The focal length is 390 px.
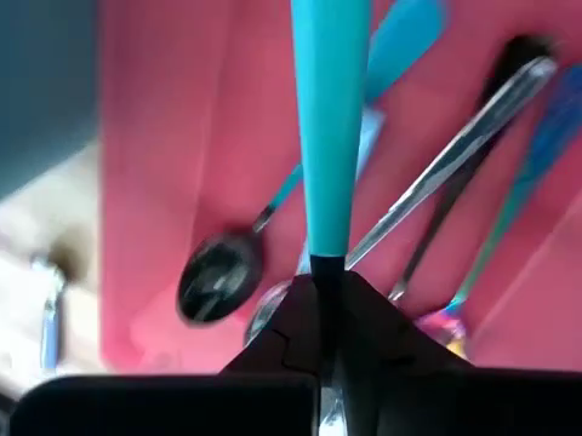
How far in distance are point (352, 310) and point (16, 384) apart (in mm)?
483

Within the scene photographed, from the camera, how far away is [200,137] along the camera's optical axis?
0.670ft

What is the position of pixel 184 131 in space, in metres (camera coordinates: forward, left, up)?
(0.205, 0.056, 0.045)

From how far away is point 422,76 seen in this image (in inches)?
6.19

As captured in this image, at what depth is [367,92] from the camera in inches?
6.46

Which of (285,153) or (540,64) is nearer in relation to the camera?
(540,64)

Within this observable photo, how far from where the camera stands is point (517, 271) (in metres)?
0.18

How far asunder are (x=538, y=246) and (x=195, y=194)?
0.17 meters

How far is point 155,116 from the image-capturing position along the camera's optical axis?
0.668 ft

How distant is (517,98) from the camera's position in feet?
0.48

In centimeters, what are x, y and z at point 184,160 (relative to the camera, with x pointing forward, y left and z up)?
(21.3, 5.8, 3.1)

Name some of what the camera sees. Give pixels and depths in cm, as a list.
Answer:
- pink tray (172,144): 21.0 cm
- teal-handled utensil (331,109): 8.5 cm

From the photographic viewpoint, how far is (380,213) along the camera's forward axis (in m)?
0.19

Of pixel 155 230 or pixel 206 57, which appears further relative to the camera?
pixel 155 230

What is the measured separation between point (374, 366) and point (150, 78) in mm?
181

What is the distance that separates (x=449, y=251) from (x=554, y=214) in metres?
0.04

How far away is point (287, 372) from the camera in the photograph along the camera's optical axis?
0.06 metres

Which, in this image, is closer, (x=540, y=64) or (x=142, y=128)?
(x=540, y=64)
